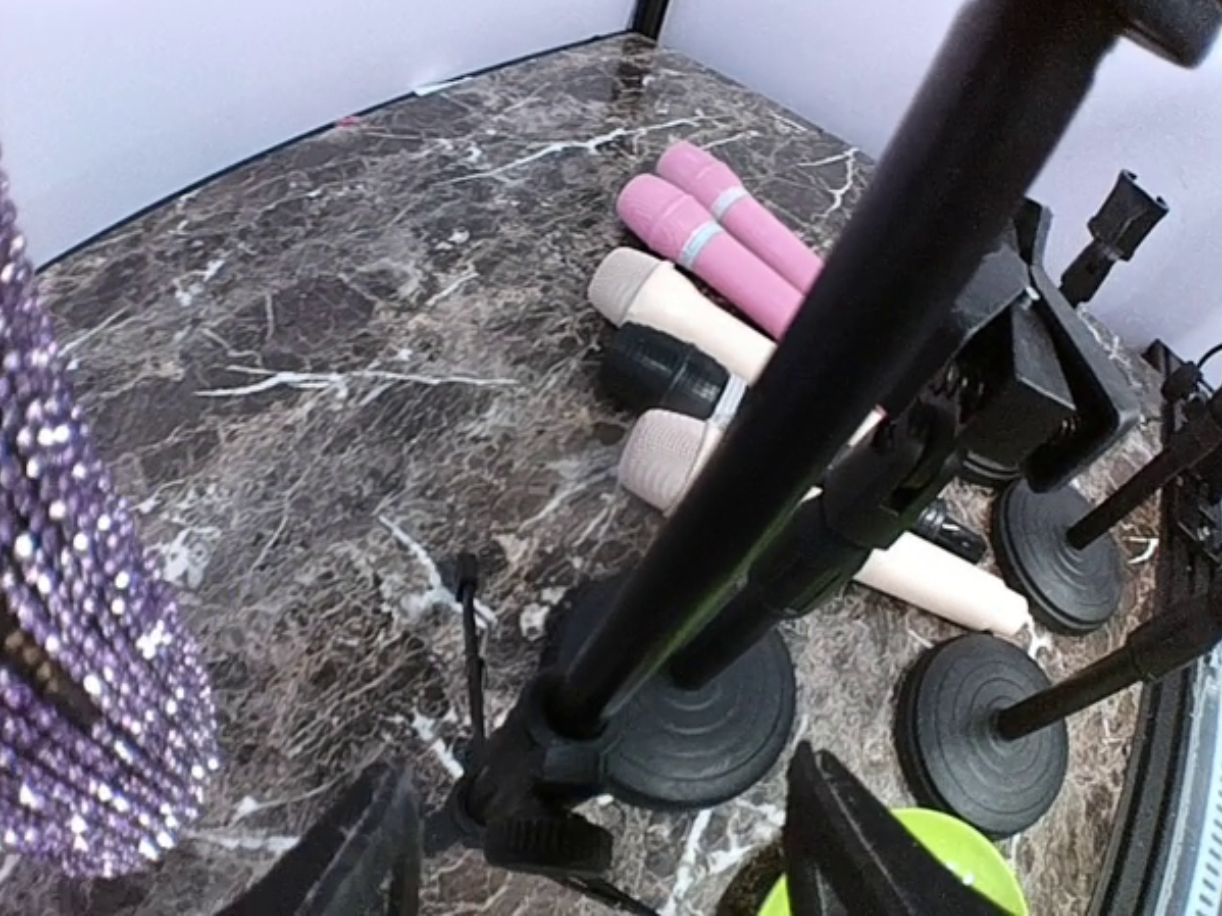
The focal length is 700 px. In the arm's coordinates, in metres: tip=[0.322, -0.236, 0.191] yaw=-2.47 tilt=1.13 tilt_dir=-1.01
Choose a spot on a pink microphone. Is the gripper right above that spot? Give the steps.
Pink microphone: at (655, 211)
Where the gripper would land: (501, 872)
Gap right in the image ≈ 0.069 m
Gap up in the image ≈ 0.370 m
Image right, in the arm's axes = (cos(yaw), sin(yaw)) = (cos(-2.47), sin(-2.47)) = (-0.783, -0.622)
Image up, in the arm's axes = (-sin(yaw), cos(yaw)) = (0.622, -0.783)
Move = gap right * image right + gap up * image up = 0.069 * (-0.783, -0.622) + 0.370 * (0.622, -0.783) = (0.176, -0.333) m
Target = tip + move = (0.322, -0.236) + (0.176, -0.333) = (0.498, -0.569) m
Length of the move = sqrt(0.176^2 + (-0.333)^2) = 0.377 m
Lined up (within 0.02 m)? 0.377 >= 0.02, so no
